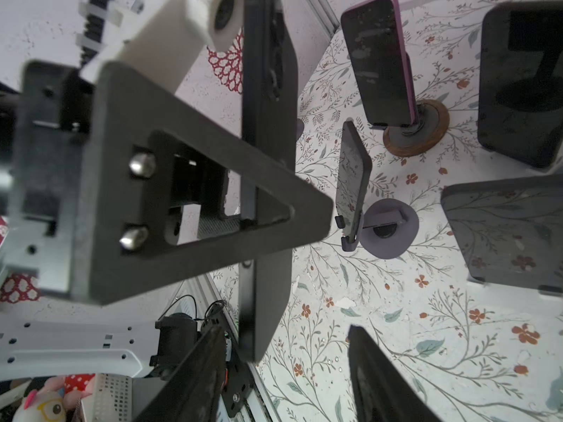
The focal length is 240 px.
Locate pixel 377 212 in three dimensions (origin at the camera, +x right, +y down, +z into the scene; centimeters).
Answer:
(14.6, 0.2, 35.5)

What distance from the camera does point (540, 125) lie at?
8.02 inches

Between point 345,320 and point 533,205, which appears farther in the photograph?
point 345,320

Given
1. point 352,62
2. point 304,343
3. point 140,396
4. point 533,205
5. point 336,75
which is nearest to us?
point 533,205

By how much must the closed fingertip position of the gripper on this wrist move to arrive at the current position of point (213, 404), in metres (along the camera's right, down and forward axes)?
(-0.025, 0.016, -0.010)

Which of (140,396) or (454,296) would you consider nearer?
(454,296)

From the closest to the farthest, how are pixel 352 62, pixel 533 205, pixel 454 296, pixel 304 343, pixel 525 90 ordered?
pixel 533 205, pixel 525 90, pixel 454 296, pixel 352 62, pixel 304 343

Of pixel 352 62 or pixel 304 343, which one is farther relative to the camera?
pixel 304 343

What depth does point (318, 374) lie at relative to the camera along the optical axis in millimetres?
332

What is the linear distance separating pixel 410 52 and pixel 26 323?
2.281 feet

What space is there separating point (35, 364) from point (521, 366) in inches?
19.88

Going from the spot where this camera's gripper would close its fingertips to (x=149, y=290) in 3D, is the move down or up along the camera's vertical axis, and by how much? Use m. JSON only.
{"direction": "up", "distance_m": 0.028}

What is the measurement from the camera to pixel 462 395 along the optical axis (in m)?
0.227

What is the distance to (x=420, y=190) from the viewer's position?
32.3 cm

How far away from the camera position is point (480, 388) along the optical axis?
22.1 cm

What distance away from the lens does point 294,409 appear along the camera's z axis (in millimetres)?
340

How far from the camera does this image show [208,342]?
83 millimetres

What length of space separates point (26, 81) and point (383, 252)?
349 mm

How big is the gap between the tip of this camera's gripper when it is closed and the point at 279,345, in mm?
338

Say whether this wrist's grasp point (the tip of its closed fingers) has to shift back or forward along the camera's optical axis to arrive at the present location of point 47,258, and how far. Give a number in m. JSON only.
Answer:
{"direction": "back", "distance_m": 0.039}

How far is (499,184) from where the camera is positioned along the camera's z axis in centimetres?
13.6

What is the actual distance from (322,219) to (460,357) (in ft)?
0.883

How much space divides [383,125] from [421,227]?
0.146 metres

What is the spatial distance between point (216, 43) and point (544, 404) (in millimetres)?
343

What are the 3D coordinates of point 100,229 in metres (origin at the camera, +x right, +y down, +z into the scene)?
(-0.044, 0.004, 0.059)

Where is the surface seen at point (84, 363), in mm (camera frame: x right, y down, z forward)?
(-247, 179, 307)

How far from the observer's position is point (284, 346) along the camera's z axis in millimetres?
388
